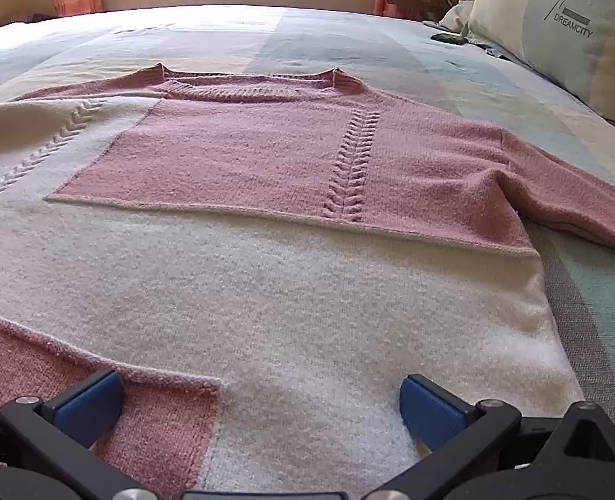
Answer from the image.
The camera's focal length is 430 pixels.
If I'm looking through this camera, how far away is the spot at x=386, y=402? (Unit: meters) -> 0.142 m
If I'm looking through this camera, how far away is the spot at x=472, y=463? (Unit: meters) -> 0.068 m
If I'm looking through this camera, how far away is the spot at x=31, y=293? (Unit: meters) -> 0.165 m
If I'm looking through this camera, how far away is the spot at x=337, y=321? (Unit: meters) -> 0.171 m
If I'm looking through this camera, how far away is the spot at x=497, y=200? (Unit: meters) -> 0.235 m
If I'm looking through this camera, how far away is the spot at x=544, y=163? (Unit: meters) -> 0.324 m
